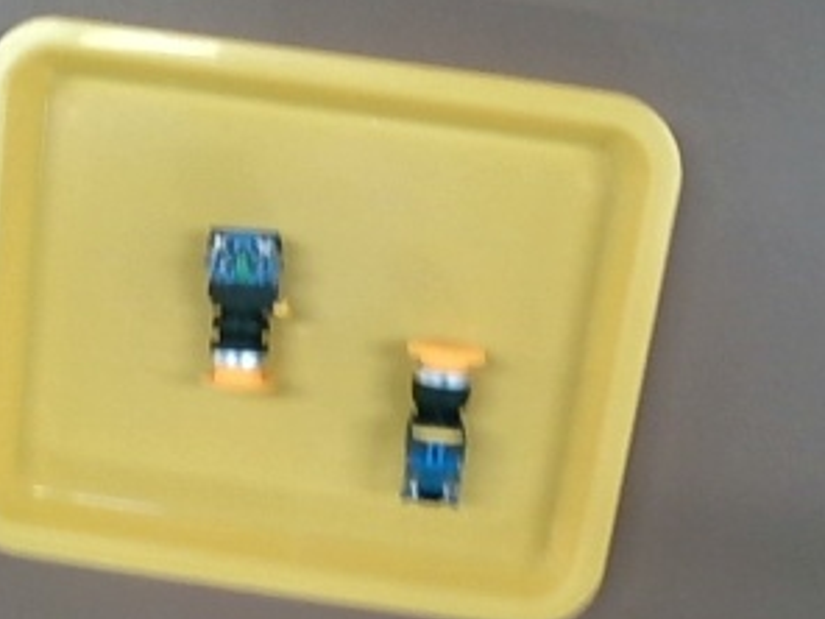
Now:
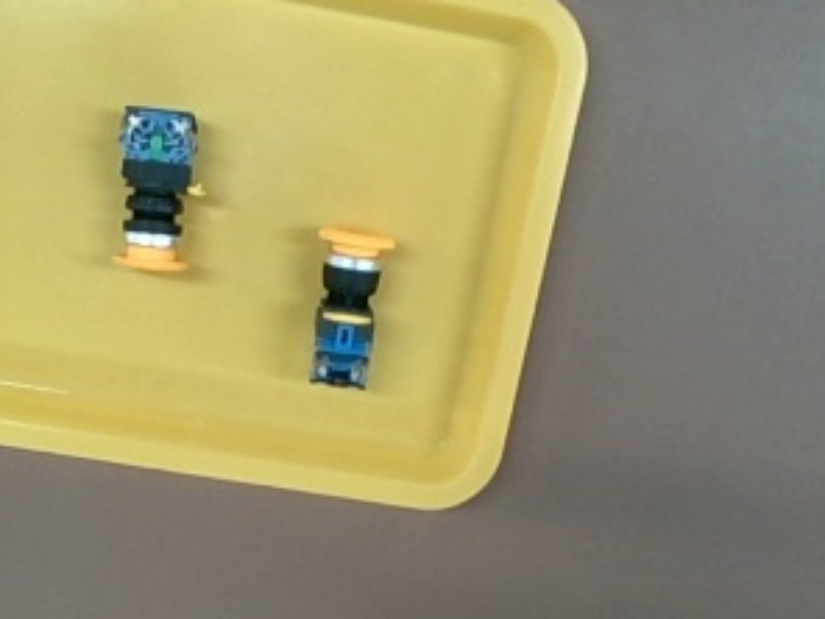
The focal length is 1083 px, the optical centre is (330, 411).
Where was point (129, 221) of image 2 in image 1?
[216, 341]
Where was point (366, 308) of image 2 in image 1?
[457, 420]
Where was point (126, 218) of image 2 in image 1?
[213, 338]
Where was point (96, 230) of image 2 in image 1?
[184, 348]
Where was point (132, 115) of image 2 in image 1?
[218, 236]
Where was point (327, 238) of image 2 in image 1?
[416, 352]
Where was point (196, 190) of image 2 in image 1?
[283, 308]
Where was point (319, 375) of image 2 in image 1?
[410, 490]
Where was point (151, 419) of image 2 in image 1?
[242, 537]
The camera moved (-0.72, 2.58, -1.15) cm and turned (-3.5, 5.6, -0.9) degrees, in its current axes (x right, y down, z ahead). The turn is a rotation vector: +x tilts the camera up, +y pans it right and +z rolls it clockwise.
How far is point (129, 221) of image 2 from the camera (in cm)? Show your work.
In image 1: (216, 341)
Lens distortion: small
Corrected for the turn = (216, 341) rotated by (3.5, -5.6, 0.9) degrees = (108, 270)
Disparity in y = 270 - 221 = 49 px
Pixels from centre = 270 - 411 = -141 px
Depth = (focal length * move down - pixels from centre * move ahead) / disparity = (1083 * 2.58 - (-141) * (-1.15)) / 49 = (2794.14 - 162.15) / 49 = 2631.99 / 49 = 53.7 cm
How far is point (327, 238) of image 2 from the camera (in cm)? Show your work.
In image 1: (416, 352)
Lens distortion: small
Corrected for the turn = (416, 352) rotated by (3.5, -5.6, 0.9) degrees = (312, 286)
Disparity in y = 286 - 238 = 48 px
Pixels from centre = 286 - 411 = -125 px
Depth = (focal length * move down - pixels from centre * move ahead) / disparity = (1083 * 2.58 - (-125) * (-1.15)) / 48 = (2794.14 - 143.75) / 48 = 2650.39 / 48 = 55.2 cm
